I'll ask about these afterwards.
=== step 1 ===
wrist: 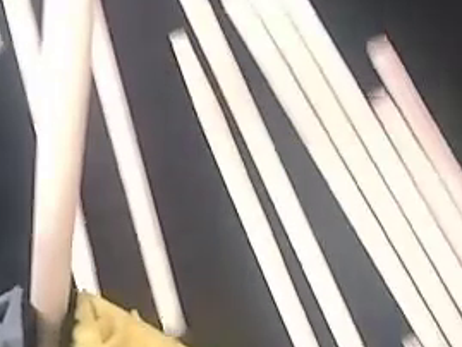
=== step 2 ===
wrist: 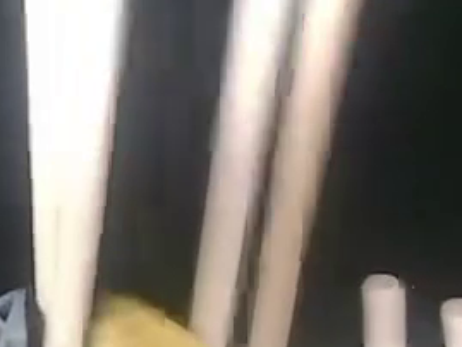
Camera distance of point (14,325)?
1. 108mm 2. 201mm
1
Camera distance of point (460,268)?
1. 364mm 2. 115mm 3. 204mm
2
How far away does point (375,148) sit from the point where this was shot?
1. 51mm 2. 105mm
2
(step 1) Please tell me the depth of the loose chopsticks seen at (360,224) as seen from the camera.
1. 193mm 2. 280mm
1
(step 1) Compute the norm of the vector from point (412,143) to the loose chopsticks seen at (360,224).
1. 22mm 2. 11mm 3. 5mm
1
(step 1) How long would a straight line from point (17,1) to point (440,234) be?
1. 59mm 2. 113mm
2
